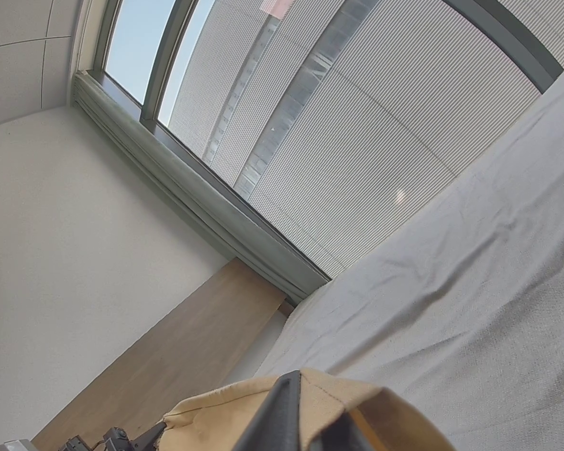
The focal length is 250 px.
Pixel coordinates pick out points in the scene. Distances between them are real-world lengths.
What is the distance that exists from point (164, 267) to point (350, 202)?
104.1cm

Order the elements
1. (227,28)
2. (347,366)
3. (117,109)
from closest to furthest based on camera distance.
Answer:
(347,366) < (227,28) < (117,109)

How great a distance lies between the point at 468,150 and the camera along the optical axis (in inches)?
31.69

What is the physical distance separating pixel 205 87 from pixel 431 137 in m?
1.203

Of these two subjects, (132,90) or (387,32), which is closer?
(387,32)

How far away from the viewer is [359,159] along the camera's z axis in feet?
3.448

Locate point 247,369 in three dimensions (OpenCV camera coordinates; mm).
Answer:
(-179, 697, 1093)

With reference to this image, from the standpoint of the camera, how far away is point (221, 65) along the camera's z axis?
1.204 m

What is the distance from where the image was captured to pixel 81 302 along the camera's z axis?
3.114 feet

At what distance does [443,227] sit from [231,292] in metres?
1.076

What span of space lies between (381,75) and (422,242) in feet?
2.300

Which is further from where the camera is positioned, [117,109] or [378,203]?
[117,109]

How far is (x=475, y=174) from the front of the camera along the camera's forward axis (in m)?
0.617

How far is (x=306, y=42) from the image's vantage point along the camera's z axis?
3.147ft

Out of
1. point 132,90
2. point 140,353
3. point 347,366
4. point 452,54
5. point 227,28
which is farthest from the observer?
point 132,90

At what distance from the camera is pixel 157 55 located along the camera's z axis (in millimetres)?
1306

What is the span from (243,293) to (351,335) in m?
0.874

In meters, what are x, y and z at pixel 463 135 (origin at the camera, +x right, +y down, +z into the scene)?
(0.695, -0.363, 0.797)

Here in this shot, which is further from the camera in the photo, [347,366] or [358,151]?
[358,151]

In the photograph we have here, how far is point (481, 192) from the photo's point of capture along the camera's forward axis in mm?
503

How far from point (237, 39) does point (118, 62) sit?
1268 millimetres

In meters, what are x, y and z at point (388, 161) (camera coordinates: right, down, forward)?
(0.449, -0.278, 0.990)

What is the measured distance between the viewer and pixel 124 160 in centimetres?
164.1
